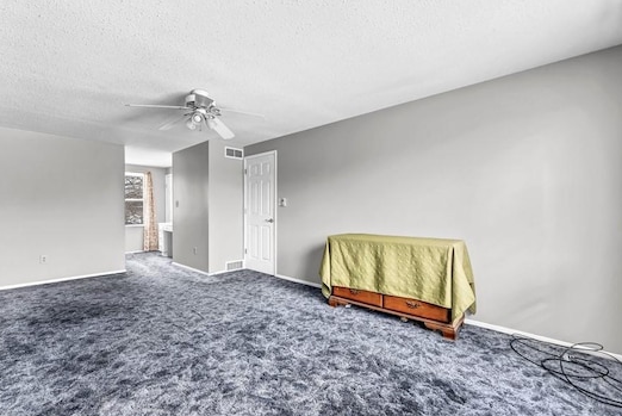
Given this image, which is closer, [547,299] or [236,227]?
[547,299]

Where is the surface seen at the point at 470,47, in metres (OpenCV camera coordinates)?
(1.19, -1.22, 2.26)

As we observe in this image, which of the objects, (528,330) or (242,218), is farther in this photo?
(242,218)

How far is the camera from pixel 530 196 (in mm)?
2657

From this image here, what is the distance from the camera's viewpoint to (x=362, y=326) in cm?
291

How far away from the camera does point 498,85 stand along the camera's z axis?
2.80 metres

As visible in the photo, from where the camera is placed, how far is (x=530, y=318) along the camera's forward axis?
268 centimetres

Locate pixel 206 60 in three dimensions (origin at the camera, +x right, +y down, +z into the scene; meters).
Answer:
(-0.85, -1.19, 2.26)

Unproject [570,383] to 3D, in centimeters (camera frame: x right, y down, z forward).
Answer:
(170, 116, 204)

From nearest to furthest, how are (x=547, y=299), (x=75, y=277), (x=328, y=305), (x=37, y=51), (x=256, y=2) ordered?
(x=256, y=2)
(x=37, y=51)
(x=547, y=299)
(x=328, y=305)
(x=75, y=277)

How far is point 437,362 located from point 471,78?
8.18 feet

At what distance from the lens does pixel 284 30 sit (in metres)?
1.93

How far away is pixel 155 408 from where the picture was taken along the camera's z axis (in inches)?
64.6

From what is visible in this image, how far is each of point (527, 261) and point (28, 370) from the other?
4058 millimetres

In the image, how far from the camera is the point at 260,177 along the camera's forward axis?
16.7 ft

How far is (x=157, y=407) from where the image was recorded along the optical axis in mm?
1651

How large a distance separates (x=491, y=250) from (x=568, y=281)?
56 cm

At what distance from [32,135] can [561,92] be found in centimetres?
649

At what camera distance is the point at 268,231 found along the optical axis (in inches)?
194

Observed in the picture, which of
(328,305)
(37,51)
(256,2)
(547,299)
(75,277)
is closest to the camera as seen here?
(256,2)

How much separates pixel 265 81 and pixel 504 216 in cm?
256

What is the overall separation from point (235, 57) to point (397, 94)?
69.5 inches

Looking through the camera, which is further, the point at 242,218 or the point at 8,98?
the point at 242,218
